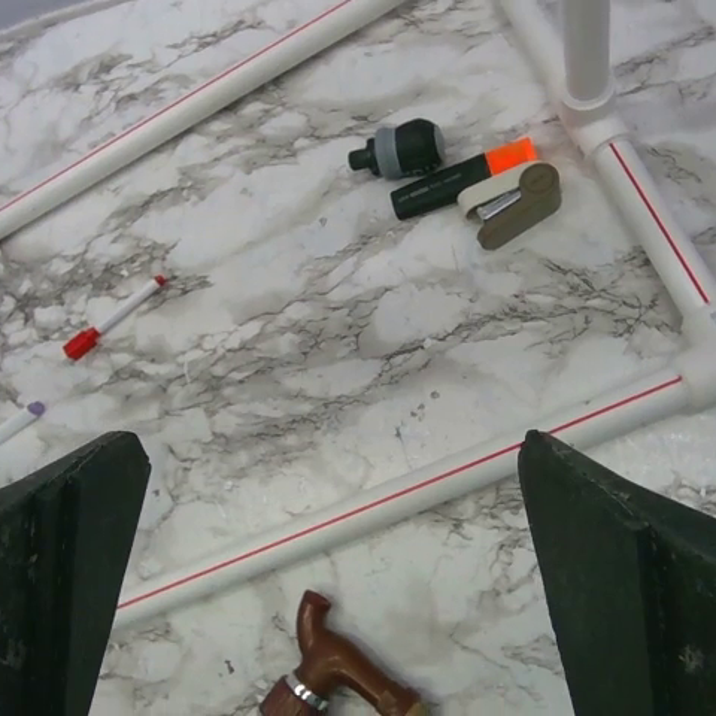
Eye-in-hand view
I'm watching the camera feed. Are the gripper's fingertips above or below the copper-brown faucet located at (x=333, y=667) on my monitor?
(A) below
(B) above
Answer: B
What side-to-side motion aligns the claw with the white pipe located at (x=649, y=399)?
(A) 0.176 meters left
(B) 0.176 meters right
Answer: B
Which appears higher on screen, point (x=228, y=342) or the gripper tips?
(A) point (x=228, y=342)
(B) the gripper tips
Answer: A
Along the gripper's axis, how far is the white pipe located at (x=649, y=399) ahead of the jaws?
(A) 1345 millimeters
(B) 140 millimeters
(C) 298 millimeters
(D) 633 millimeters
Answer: B
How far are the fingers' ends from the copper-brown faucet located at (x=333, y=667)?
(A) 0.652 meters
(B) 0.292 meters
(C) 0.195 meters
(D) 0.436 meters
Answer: B
